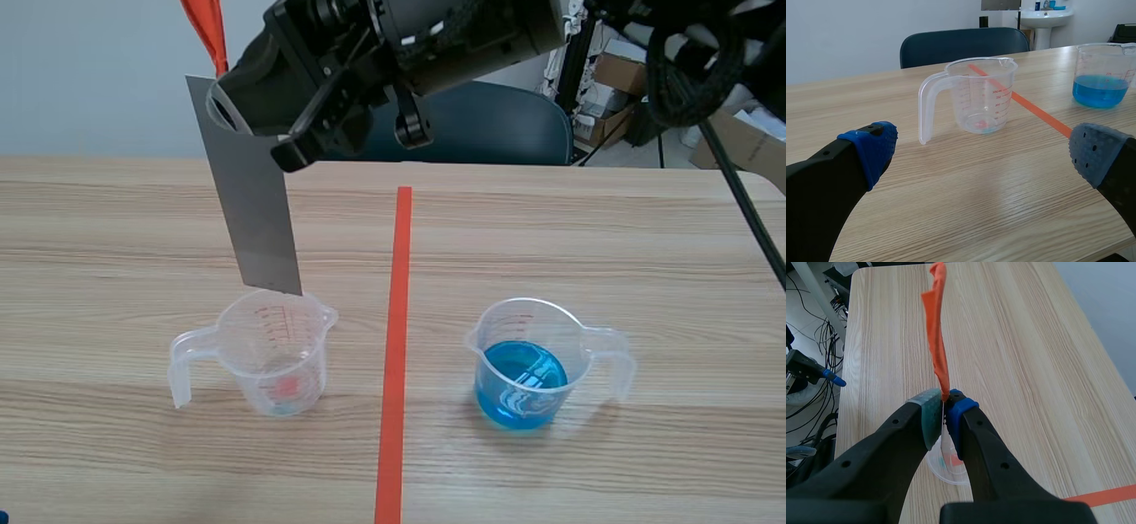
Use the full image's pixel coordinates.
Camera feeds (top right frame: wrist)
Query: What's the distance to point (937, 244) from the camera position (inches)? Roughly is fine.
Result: Close to 7 inches.
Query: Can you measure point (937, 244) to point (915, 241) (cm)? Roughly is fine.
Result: 2 centimetres
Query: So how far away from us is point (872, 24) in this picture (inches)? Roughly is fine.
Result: 45 inches, roughly.
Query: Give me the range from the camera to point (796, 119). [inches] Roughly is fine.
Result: Its depth is about 15 inches.
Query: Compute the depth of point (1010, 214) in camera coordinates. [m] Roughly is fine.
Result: Around 0.19 metres.
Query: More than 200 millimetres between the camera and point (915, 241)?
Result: Nope
